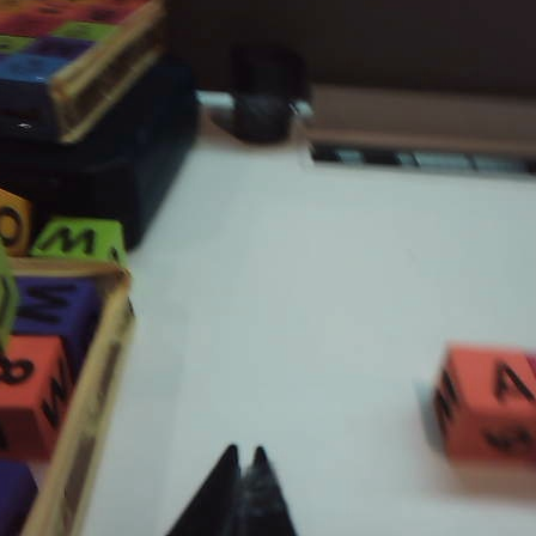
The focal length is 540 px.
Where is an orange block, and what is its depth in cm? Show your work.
Location: (491, 407)
Edge pixels: (489, 459), (494, 350)
Size in the image = √((494 - 489)² + (459 - 350)²) = 109 px
Actual size ≈ 6.8 cm
Depth = focal length · actual size / size in the image = 540 · 6.8 / 109 = 33.7 cm
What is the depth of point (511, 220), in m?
0.594
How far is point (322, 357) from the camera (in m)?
0.411
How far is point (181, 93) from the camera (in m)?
0.590
